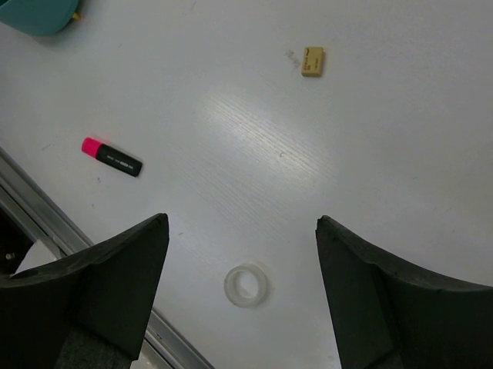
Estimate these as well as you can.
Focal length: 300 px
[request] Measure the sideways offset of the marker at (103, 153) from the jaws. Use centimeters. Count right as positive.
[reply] -21.8
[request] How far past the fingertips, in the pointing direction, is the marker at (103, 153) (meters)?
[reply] 0.238
